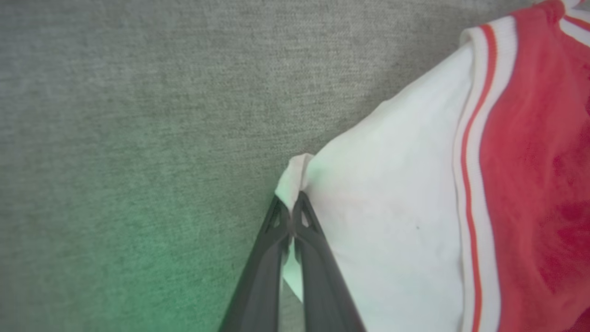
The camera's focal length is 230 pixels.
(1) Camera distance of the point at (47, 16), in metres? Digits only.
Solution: 0.07
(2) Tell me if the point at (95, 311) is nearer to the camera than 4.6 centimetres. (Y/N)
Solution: N
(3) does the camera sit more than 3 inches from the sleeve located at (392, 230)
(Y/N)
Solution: Y
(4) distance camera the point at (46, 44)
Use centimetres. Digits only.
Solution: 7
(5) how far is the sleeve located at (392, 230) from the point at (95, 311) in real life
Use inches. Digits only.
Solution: 5
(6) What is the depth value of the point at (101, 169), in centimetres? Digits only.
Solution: 7
